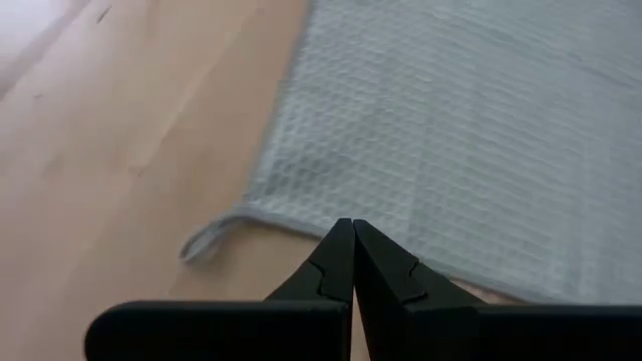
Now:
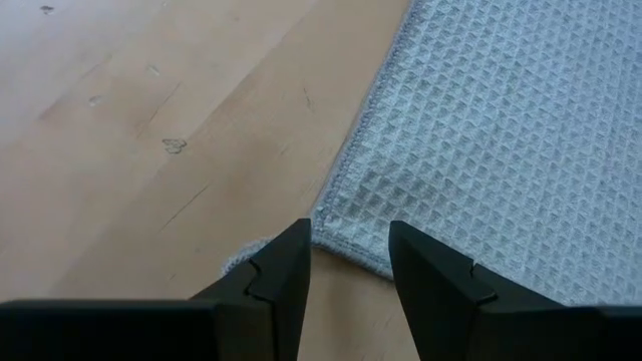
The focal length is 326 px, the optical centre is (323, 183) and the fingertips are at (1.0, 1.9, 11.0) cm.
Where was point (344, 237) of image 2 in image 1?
[265, 209]
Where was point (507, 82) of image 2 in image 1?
[382, 74]
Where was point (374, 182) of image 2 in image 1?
[282, 167]
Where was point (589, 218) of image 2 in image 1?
[464, 163]
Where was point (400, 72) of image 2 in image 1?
[295, 84]
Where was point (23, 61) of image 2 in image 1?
[22, 134]
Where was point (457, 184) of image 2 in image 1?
[351, 157]
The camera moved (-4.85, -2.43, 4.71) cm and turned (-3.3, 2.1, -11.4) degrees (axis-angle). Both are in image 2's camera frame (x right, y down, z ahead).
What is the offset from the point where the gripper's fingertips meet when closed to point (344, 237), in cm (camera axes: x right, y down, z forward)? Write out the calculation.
Same point in image 1: (265, 209)
Lens distortion: small
Corrected for the turn = (265, 209) rotated by (3.3, -2.1, 11.4) degrees = (251, 177)
Disparity in x = 251 - 344 = -93 px
Pixels from centre = 251 - 323 = -72 px
Depth = (focal length * move right - pixels from centre * move ahead) / disparity = (326 * (-4.85) - (-72) * 4.71) / (-93) = (-1581.1 - (-339.12)) / (-93) = -1241.98 / (-93) = 13.4 cm
Right of the camera = (x - centre x) * depth / focal length = (344 - 323) * 13.4 / 326 = 0.9 cm
Down from the camera = (y - centre y) * depth / focal length = (237 - 183) * 13.4 / 326 = 2.2 cm
From the fingertips = (right, down, depth) - fingertips = (0.9, 2.2, 13.4) - (1.0, 1.9, 11.0) = (-0.1, 0.3, 2.4) cm
Would closing now pinch that exact spot? no
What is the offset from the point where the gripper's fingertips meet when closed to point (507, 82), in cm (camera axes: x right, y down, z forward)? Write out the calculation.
Same point in image 1: (382, 74)
Lens distortion: small
Corrected for the turn = (382, 74) rotated by (3.3, -2.1, 11.4) degrees = (393, 67)
Disparity in x = 393 - 507 = -114 px
Pixels from centre = 393 - 323 = 70 px
Depth = (focal length * move right - pixels from centre * move ahead) / disparity = (326 * (-4.85) - 70 * 4.71) / (-114) = (-1581.1 - 329.7) / (-114) = -1910.8 / (-114) = 16.8 cm
Right of the camera ≈ 9.6 cm
Down from the camera ≈ -5.3 cm
From the fingertips = (right, down, depth) - fingertips = (9.6, -5.3, 16.8) - (1.0, 1.9, 11.0) = (8.6, -7.2, 5.8) cm
Would closing now pinch that exact spot? no
